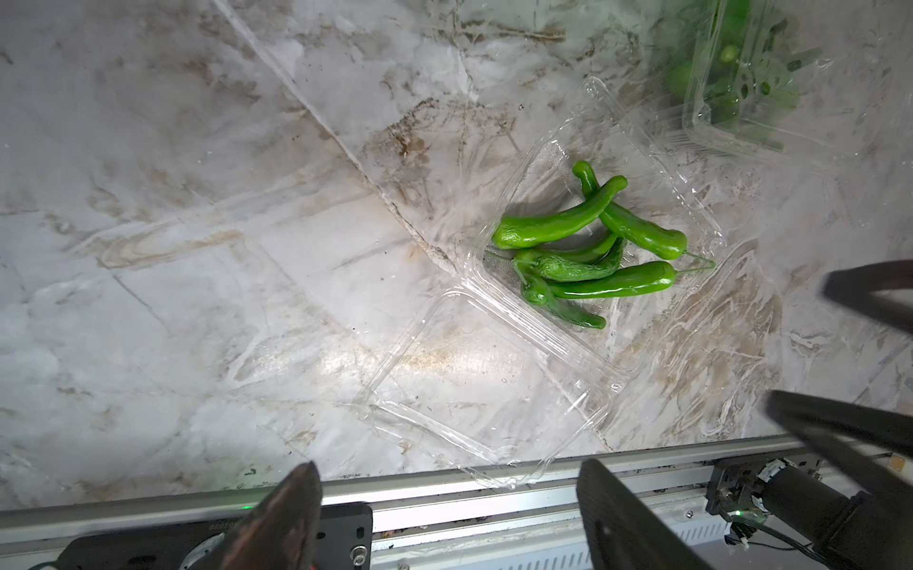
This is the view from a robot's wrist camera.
fingertip-to-container at pixel (524, 381) distance: 20 cm
fingertip plane to the small green pepper at pixel (521, 232): 17 cm
required lateral move for the small green pepper at pixel (521, 232): right
